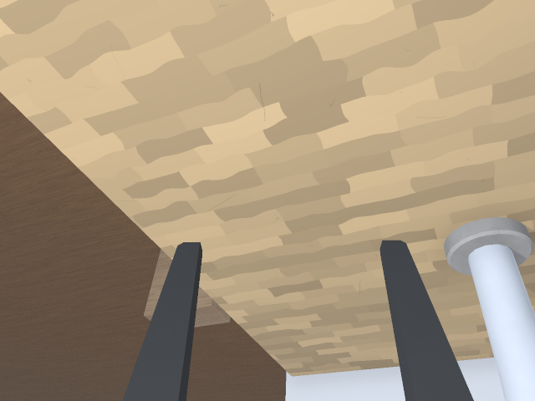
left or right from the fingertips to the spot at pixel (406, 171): right
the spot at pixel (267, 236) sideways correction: left by 1 cm
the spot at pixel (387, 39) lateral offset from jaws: right by 8 cm
